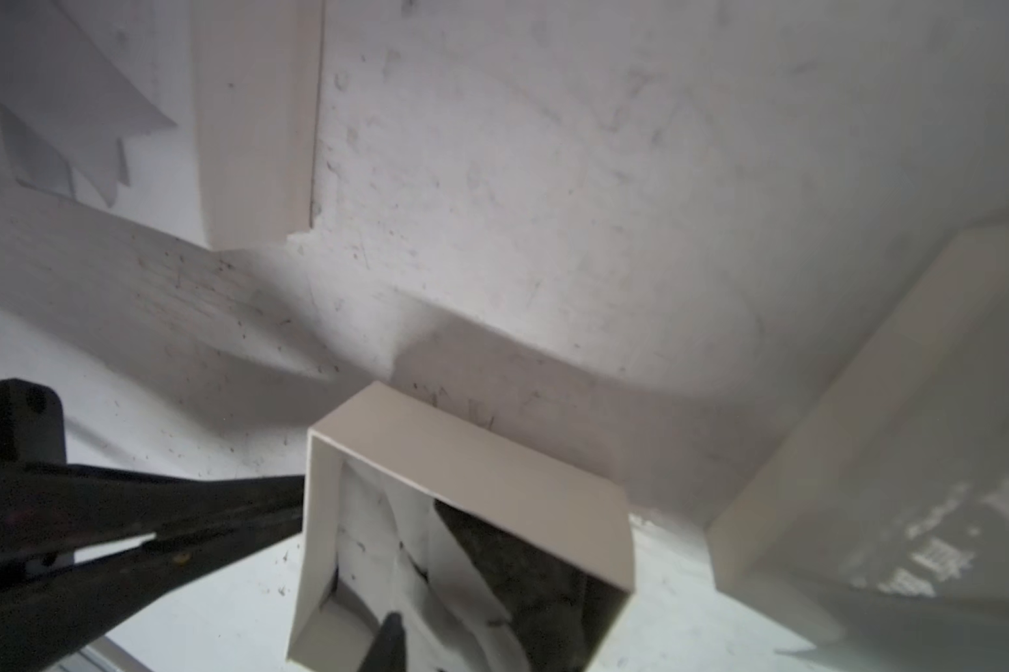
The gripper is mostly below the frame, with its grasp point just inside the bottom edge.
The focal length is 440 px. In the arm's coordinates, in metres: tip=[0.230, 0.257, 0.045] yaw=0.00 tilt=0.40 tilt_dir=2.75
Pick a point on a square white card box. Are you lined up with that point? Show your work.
Square white card box: at (467, 473)
Where the gripper would land: (463, 635)
Offset right in the image ≈ -0.002 m
Offset up in the image ≈ 0.031 m
Image right, in the arm's axes = (cos(yaw), sin(yaw)) = (cos(0.00), sin(0.00)) = (1.000, 0.000)
Image up, in the arm's axes = (-sin(yaw), cos(yaw)) = (0.000, 1.000)
Move = offset right × image right + offset up × image up = -0.002 × (1.000, 0.000) + 0.031 × (0.000, 1.000) = (-0.002, 0.031) m
New position = tip + move = (0.230, 0.257) + (-0.002, 0.031) = (0.228, 0.288) m
Distance to move = √((-0.002)² + 0.031²) = 0.031 m
Lined up (within 0.02 m)? 0.031 ≥ 0.02, so no
